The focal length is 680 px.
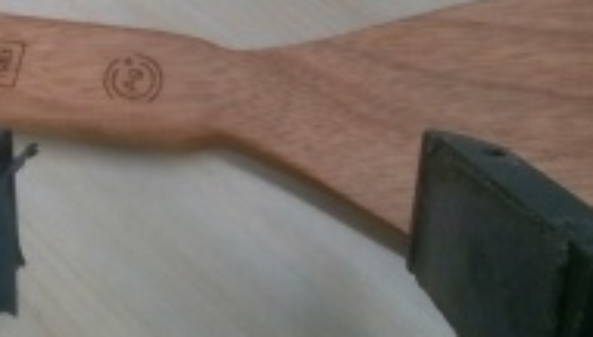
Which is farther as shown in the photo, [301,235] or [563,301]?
[301,235]

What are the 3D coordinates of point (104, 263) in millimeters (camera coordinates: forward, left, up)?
(128, 37, -19)

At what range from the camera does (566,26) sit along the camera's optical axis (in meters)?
0.15

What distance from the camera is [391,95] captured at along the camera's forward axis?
5.63 inches

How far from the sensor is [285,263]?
133 millimetres

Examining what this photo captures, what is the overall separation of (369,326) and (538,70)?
0.208 feet

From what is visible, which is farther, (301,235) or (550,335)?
(301,235)

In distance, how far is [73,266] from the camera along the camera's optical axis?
127mm

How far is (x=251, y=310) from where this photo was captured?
0.13 m

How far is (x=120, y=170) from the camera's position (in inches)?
5.29

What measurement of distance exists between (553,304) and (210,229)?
7.1cm

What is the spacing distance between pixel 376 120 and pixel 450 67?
21 millimetres

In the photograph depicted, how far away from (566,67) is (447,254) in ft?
0.24

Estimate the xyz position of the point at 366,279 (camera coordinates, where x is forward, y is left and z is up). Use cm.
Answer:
(13.5, -1.2, -2.1)

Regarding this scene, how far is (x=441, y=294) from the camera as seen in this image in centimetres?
9.8

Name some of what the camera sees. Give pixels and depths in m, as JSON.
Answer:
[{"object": "spatula", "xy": [273, 88], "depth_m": 0.137}]

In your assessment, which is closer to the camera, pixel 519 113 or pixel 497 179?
pixel 497 179

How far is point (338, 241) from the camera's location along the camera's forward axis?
13.6cm
